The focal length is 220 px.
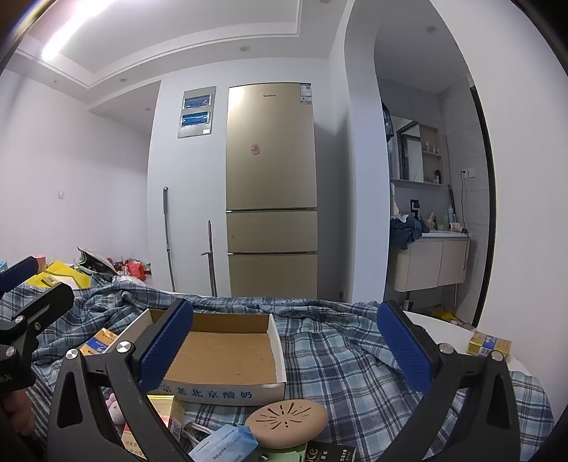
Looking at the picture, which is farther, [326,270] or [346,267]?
[326,270]

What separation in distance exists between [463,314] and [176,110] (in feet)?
10.97

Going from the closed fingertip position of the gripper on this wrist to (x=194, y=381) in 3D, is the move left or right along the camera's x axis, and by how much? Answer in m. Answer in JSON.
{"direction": "left", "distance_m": 0.121}

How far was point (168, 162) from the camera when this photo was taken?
5.577ft

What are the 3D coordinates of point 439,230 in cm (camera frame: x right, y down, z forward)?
(146.3, -6.5, 166.2)

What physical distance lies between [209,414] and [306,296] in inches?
45.42

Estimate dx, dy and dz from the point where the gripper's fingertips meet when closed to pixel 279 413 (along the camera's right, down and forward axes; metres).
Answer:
(-0.005, 0.143, 0.040)

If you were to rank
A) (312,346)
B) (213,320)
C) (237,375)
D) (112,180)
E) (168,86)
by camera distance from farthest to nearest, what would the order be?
(112,180) > (168,86) > (213,320) > (312,346) > (237,375)

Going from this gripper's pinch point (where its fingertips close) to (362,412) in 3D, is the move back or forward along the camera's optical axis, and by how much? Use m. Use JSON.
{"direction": "forward", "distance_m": 0.048}

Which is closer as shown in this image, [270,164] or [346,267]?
[270,164]

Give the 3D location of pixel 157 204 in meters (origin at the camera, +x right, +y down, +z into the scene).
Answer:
(-1.148, -0.296, 1.743)

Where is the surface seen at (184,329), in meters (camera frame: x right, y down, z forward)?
(-0.050, 0.046, 0.095)

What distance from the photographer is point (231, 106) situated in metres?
1.16

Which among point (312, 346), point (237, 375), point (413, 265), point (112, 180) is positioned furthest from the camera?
point (112, 180)

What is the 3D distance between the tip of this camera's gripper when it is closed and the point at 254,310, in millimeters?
357

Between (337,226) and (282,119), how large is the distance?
0.96m

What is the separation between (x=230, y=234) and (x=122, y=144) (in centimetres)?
287.0

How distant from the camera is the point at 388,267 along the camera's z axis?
1.46 metres

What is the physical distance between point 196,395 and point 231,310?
278mm

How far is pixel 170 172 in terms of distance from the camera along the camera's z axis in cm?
171.1

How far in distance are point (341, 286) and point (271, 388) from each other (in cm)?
152.3

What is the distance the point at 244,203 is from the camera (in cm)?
123.3

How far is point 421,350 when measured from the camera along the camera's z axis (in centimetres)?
6.3

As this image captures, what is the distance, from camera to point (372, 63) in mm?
1151

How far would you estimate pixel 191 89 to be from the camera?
63.41 inches

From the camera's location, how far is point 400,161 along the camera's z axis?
1.65 m

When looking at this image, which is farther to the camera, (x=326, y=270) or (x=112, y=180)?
(x=112, y=180)
